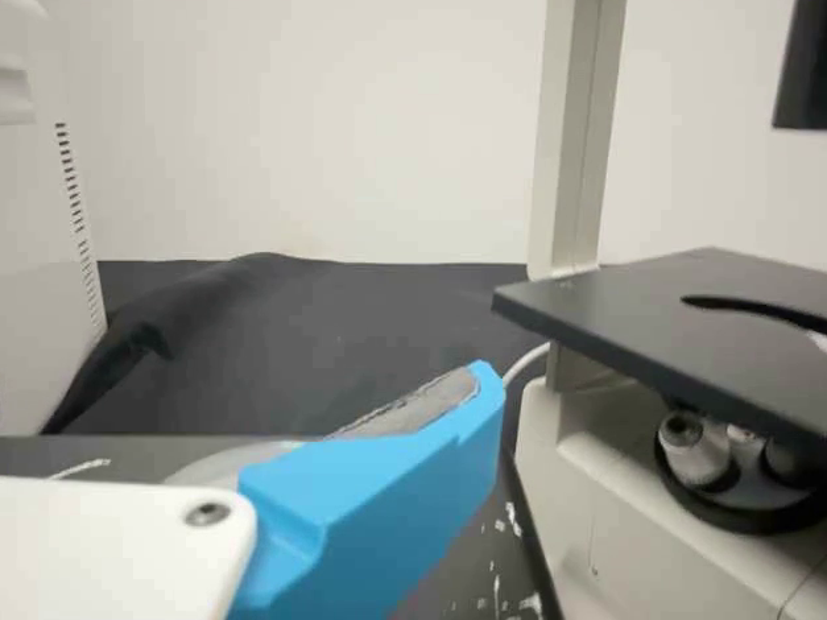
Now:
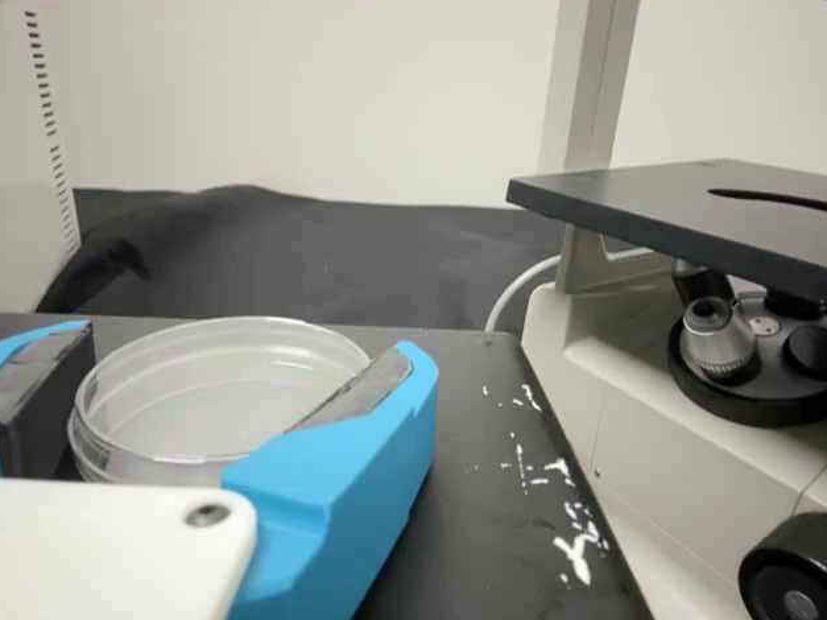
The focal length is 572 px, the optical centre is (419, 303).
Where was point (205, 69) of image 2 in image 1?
[225, 150]
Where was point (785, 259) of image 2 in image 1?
[734, 399]
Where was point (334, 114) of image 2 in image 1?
[347, 186]
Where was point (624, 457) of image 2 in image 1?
[618, 557]
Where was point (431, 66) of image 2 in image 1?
[438, 140]
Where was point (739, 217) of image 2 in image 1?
[702, 341]
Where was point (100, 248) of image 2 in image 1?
[124, 334]
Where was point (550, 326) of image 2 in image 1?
[543, 422]
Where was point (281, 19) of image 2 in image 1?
[295, 102]
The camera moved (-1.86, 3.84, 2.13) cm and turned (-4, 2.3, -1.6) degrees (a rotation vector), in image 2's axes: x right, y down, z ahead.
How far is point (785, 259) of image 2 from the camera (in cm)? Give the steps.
Match in image 1: (734, 399)
Lens distortion: small
With the camera's turn undone = (734, 399) rotated by (4, -2.3, 1.6) degrees = (700, 365)
Shift in y = 365 − 259 = 106 px
Pixels from centre = 365 − 303 = 62 px
Depth = (focal length × move down − pixels from centre × move ahead) / shift = (572 × 3.84 − 62 × 2.13) / 106 = (2196.48 − 132.06) / 106 = 2064.42 / 106 = 19.5 cm
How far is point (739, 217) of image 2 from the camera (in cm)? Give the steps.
Match in image 1: (702, 341)
Lens distortion: small
With the camera's turn undone = (702, 341) rotated by (4, -2.3, 1.6) degrees = (673, 308)
Shift in y = 308 − 217 = 91 px
Pixels from centre = 308 − 303 = 5 px
Depth = (focal length × move down − pixels from centre × move ahead) / shift = (572 × 3.84 − 5 × 2.13) / 91 = (2196.48 − 10.65) / 91 = 2185.83 / 91 = 24.0 cm
